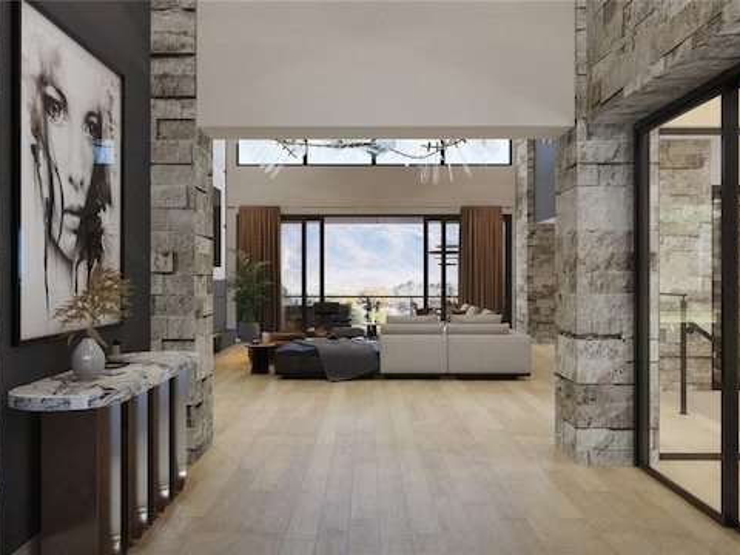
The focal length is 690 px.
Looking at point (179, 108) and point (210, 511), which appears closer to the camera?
point (210, 511)

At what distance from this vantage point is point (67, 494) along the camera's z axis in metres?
2.86

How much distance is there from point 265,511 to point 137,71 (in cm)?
283

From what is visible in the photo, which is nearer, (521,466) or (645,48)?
(645,48)

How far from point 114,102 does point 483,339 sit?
570 cm

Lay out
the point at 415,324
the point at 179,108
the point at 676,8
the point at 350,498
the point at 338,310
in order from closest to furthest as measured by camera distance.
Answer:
the point at 676,8 < the point at 350,498 < the point at 179,108 < the point at 415,324 < the point at 338,310

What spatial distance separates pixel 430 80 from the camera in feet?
15.4

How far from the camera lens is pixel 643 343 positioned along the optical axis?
4571 millimetres

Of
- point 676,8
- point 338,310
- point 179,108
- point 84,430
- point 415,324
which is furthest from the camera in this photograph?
point 338,310

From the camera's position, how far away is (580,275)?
4700mm

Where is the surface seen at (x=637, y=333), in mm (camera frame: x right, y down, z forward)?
(1795, 377, 4661)

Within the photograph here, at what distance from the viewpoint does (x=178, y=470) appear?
13.2ft

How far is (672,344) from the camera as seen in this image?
165 inches

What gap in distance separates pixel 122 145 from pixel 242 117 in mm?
901

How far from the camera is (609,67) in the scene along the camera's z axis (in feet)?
14.1

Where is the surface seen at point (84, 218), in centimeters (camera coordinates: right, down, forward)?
(-148, -31, 357)

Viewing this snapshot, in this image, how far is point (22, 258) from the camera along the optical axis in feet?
9.59

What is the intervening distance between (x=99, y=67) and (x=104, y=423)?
79.3 inches

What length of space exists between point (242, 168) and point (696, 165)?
10863 millimetres

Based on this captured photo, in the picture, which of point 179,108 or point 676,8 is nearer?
point 676,8

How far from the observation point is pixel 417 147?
1363cm

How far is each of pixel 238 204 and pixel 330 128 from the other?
9.29m

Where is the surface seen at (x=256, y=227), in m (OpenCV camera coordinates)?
(-2.25, -1.00, 13.74)
